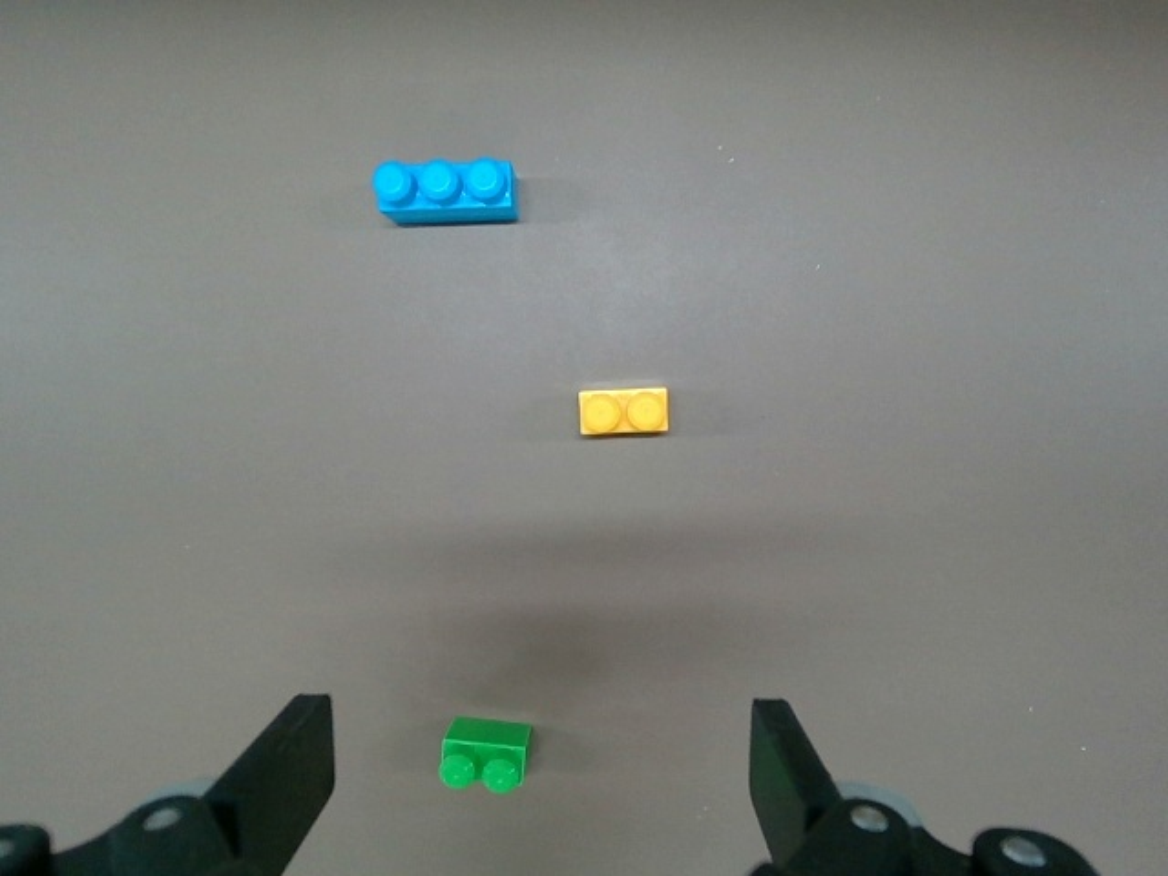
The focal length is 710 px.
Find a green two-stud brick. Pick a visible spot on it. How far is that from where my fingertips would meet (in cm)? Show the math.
Where the fingertips would meet: pixel (545, 713), depth ≈ 16.4 cm
Green two-stud brick: pixel (488, 752), depth ≈ 52.6 cm
Ahead = object depth - fingertip depth = 52.6 - 16.4 = 36.2 cm
Right of the fingertips ≈ -6.5 cm
Down from the fingertips ≈ 16.7 cm
Straight-line distance = √(ahead² + right² + down²) = √(36.2² + (-6.5)² + 16.7²) = 40.4 cm
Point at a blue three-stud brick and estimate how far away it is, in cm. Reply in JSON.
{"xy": [446, 188], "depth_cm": 48.1}
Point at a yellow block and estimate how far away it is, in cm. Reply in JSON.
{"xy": [623, 411], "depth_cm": 50.4}
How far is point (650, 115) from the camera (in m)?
0.52
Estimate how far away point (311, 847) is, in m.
0.58
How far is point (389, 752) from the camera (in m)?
0.57
